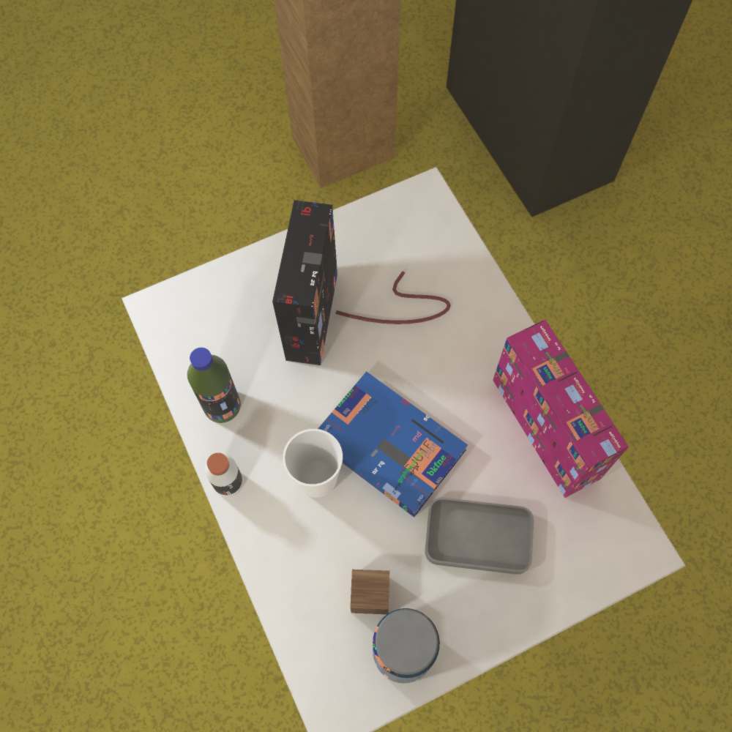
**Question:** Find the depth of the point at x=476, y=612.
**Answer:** 1.27 metres

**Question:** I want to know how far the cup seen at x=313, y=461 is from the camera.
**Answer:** 1.36 metres

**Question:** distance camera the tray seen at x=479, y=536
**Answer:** 1.31 metres

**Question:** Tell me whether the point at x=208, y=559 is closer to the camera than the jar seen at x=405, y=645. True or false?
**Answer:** false

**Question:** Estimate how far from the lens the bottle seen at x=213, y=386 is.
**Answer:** 1.26 metres

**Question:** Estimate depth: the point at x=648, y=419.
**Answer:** 2.36 metres

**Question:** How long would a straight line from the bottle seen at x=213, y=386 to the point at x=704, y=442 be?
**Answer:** 1.55 metres

